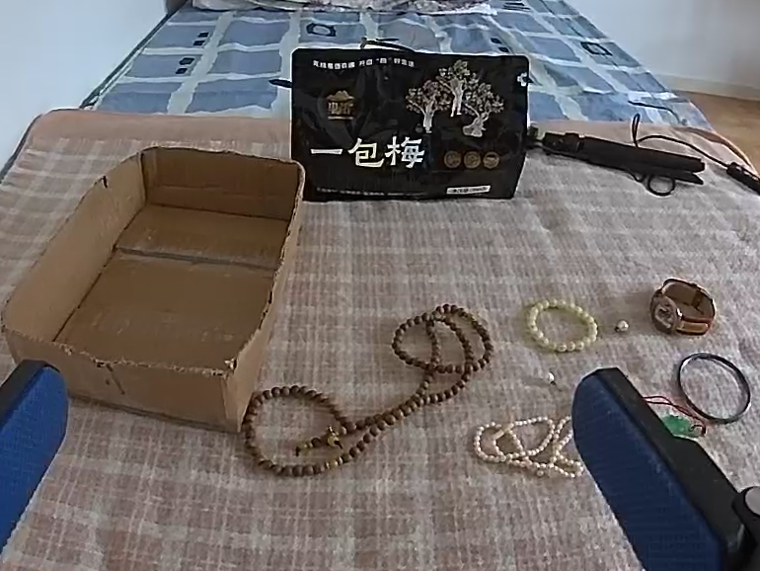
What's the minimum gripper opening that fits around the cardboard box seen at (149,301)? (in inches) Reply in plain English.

I'd put it at 7.2 inches.

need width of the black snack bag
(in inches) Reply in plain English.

Just about 5.7 inches.

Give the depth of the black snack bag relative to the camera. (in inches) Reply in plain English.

It's roughly 22.8 inches from the lens.

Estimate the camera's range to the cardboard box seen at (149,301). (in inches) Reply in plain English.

Estimated at 18.3 inches.

